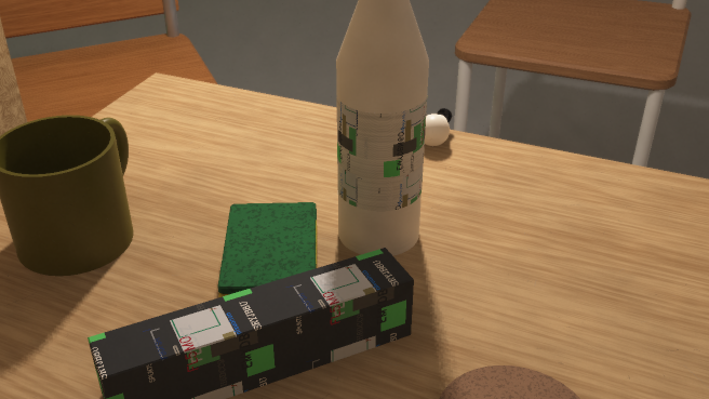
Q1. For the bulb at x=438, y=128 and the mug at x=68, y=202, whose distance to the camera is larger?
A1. The bulb.

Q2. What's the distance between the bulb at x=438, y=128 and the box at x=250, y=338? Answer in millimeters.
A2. 309 mm.

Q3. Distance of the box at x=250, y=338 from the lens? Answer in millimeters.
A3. 450 mm.

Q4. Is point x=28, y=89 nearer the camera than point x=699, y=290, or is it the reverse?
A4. Point x=699, y=290.

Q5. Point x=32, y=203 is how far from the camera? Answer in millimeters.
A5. 527 mm.

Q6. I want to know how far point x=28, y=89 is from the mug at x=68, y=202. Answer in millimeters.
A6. 1145 mm.

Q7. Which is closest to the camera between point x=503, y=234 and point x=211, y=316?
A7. Point x=211, y=316.

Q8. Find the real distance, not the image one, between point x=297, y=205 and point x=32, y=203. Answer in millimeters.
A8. 181 mm.

